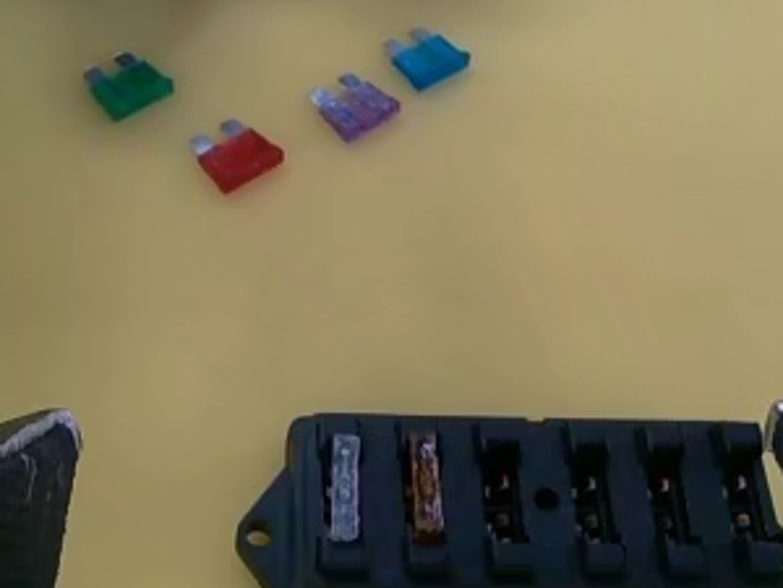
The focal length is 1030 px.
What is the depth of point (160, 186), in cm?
24.8
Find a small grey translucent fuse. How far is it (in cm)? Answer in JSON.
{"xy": [348, 448], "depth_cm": 19.2}
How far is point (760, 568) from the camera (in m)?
0.18
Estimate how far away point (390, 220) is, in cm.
24.7
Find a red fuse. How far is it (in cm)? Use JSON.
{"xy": [244, 152], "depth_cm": 25.5}
